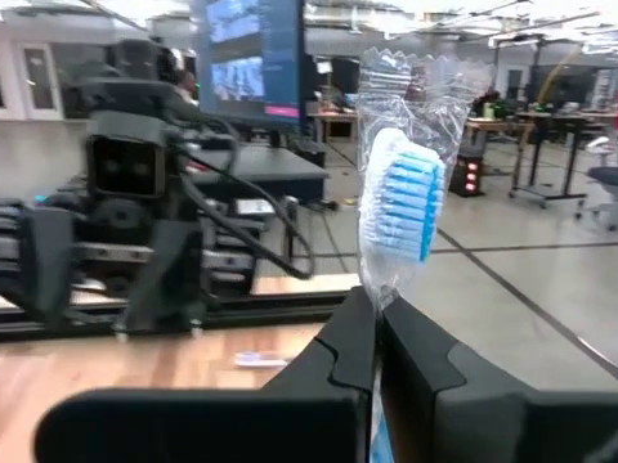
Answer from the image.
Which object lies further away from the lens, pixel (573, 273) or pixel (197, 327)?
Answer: pixel (573, 273)
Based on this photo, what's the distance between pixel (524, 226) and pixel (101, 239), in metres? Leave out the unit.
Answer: 4.08
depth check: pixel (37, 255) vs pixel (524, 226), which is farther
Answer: pixel (524, 226)
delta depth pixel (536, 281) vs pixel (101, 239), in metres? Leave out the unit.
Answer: 2.46
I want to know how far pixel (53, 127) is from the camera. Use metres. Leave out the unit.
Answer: 5.38
